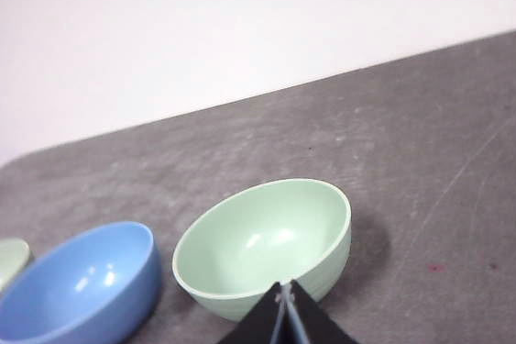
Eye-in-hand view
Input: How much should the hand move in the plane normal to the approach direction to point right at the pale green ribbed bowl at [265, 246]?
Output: 0.7 in left, 3.3 in down.
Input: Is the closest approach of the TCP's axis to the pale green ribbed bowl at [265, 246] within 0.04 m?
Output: Nope.
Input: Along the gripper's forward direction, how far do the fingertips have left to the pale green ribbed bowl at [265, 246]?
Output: 8.2 in.
